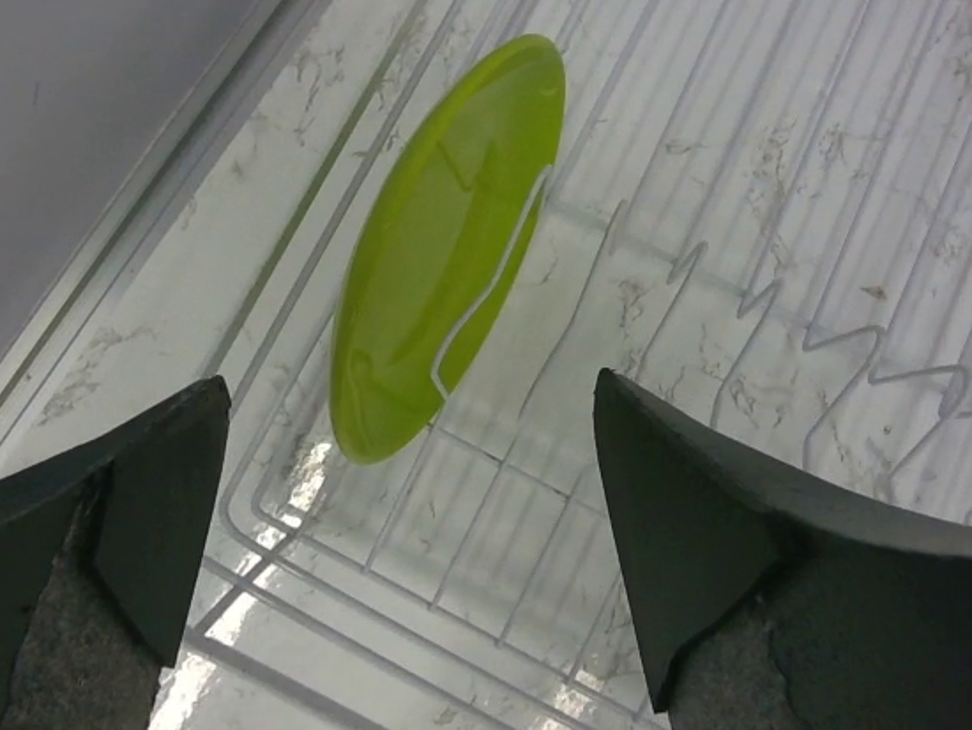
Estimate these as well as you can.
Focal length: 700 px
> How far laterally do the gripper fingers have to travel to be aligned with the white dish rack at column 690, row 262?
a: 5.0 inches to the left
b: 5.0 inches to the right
b
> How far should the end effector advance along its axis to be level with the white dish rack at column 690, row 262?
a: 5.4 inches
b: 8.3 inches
a
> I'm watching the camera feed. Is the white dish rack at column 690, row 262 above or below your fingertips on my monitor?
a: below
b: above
b
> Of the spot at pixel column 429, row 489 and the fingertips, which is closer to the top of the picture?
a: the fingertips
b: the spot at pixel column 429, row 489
a
